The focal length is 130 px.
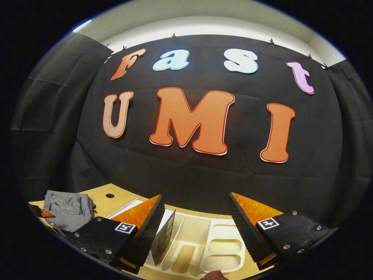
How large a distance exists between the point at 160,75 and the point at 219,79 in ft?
1.004

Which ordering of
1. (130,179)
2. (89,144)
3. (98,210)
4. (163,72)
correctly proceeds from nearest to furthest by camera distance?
(98,210), (163,72), (130,179), (89,144)

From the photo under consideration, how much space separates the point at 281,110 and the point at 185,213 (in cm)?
72.1

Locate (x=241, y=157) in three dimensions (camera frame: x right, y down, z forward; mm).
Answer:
(228, 84, 477)

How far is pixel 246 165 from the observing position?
0.473 metres

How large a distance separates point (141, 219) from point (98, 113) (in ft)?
2.952

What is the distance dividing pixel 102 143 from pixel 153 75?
0.570m

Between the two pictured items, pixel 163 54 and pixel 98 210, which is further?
pixel 163 54

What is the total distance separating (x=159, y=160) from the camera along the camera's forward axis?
58.0 centimetres

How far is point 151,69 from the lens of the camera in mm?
591

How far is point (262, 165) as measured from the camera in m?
0.453

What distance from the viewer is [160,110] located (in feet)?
1.831

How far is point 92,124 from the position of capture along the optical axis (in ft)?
2.380

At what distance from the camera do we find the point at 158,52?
592 mm

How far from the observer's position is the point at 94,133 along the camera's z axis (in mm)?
720

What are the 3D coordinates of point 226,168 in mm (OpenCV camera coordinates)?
(170, 133, 497)

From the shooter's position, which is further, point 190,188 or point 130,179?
point 130,179
